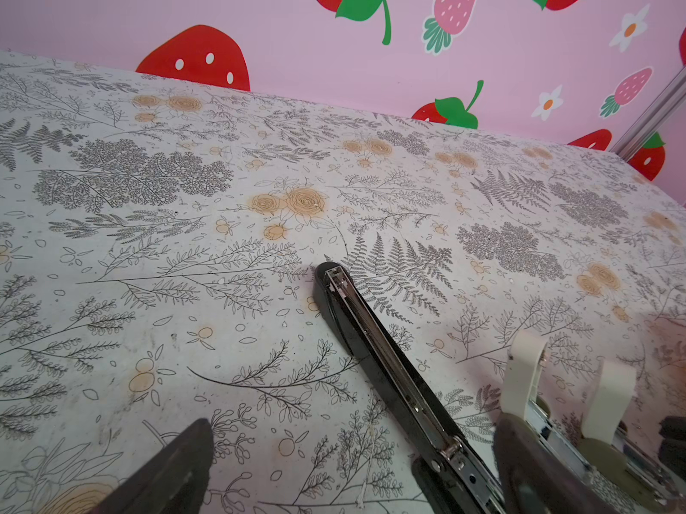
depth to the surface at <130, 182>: 28 centimetres.
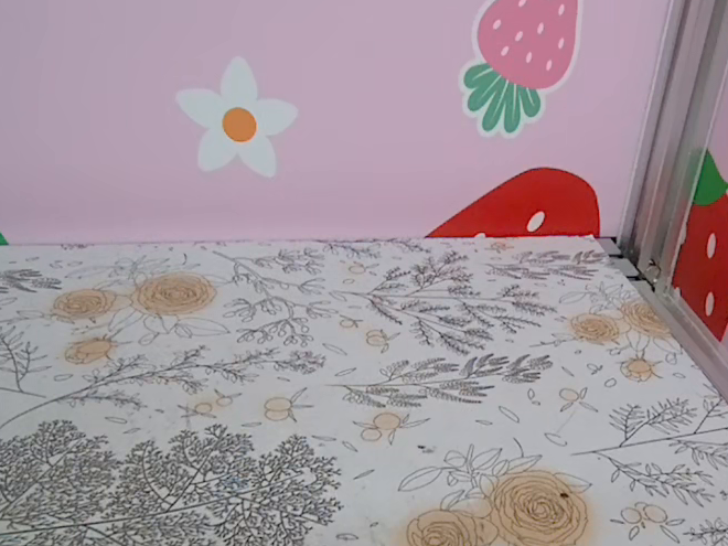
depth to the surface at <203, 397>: 34 centimetres.
